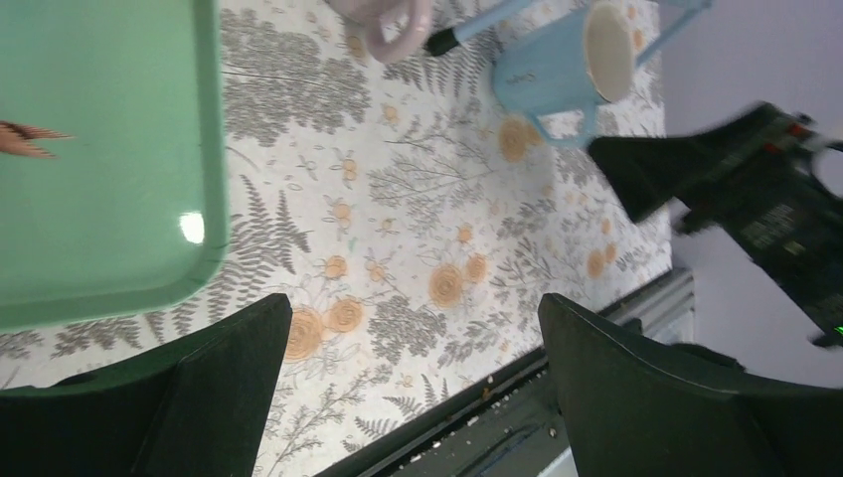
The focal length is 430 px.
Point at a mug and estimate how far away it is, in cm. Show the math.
Position in the image: (566, 69)
Endpoints: (531, 32), (615, 101)
Apparent size = √((615 - 531)² + (101 - 32)²) = 109 px
True size ≈ 9.7 cm
Depth = focal length × true size / apparent size = 430 × 9.7 / 109 = 38.3 cm
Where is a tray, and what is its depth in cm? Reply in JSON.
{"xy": [115, 214], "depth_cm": 24.2}
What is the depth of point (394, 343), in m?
0.370
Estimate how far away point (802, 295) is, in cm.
27.6
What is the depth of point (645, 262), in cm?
65.3
